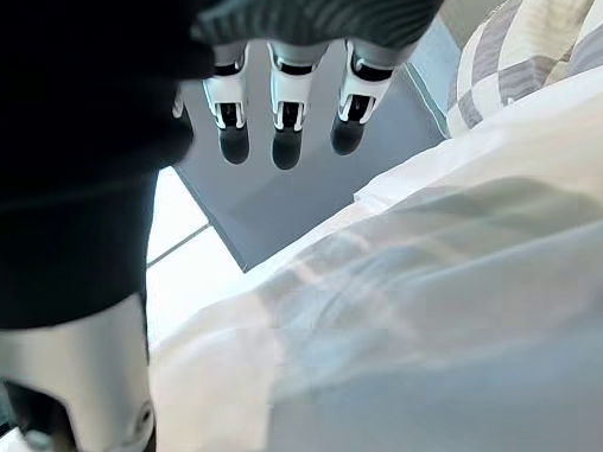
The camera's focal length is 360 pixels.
front-most of the point at column 548, row 438, the point at column 557, row 109 ... the point at column 548, row 438
farther target (the point at column 304, row 299, the point at column 80, row 379) ... the point at column 304, row 299
depth of the point at column 476, row 256 ... 137 millimeters
the point at column 585, row 420 to the point at column 572, row 222 dist ... 78 millimeters
